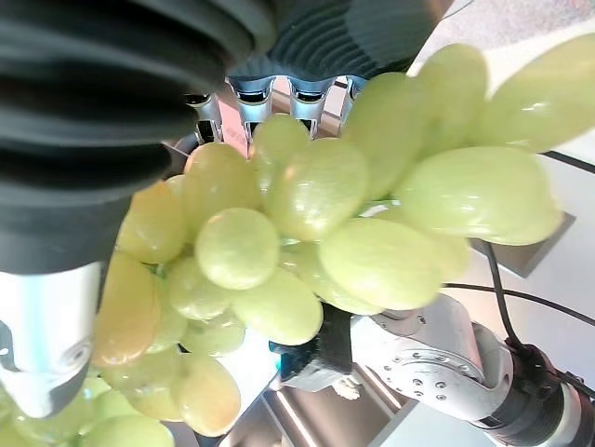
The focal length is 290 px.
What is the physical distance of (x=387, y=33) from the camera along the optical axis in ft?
0.247

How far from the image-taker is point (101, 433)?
11.2 cm

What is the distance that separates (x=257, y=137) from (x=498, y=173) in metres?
0.072

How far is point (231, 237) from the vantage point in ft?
0.284

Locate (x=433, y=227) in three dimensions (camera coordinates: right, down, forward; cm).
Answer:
(4.2, -0.3, 8.3)

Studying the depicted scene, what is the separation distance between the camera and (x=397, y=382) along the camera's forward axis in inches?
7.54

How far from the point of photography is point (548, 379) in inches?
8.14

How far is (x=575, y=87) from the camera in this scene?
6.9 centimetres

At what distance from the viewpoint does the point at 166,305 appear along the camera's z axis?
10.5 cm

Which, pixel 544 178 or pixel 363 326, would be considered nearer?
pixel 544 178

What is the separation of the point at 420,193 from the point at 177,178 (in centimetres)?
8.2

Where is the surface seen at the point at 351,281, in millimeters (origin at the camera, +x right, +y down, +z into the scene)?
(20, 12, 86)

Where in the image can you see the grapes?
(316,205)

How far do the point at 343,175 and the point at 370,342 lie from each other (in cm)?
13.3

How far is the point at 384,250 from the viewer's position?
8.1 cm

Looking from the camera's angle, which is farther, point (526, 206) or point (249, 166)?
point (249, 166)

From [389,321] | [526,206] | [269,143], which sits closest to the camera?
[526,206]

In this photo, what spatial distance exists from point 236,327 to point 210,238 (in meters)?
0.052
